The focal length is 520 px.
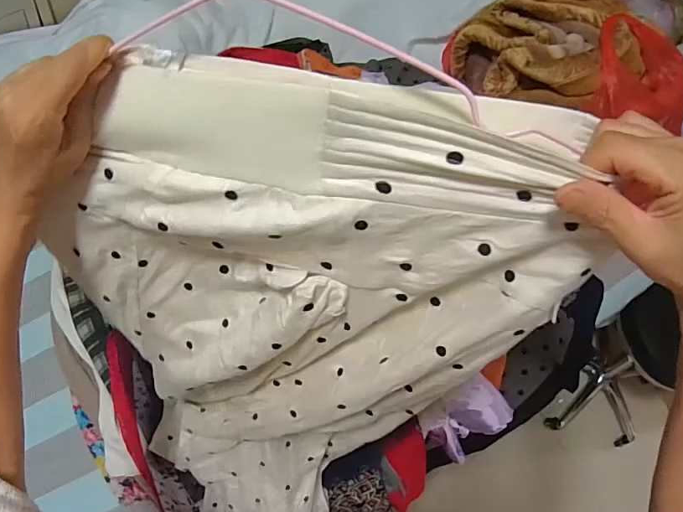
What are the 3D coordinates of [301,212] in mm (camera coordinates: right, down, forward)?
(-23, -24, 288)

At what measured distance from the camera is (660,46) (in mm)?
787

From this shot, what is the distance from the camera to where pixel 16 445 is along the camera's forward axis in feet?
0.949

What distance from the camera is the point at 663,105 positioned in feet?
2.580

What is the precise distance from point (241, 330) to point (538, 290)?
0.228m

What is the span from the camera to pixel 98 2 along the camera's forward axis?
0.958 metres

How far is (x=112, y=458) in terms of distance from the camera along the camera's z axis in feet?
2.379

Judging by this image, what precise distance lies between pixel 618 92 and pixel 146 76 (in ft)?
2.598

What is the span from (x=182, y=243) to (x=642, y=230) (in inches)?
11.67

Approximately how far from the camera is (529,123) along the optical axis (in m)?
0.262

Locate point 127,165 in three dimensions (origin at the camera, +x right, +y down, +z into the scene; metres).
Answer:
(-0.131, -0.058, 0.296)

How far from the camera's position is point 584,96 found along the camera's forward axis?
772 mm

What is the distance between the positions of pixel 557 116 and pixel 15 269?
335 mm

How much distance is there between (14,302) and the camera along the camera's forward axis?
285 millimetres

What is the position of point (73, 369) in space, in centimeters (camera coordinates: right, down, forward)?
(-46.1, 18.0, 78.3)

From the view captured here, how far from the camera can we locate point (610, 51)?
0.756 metres
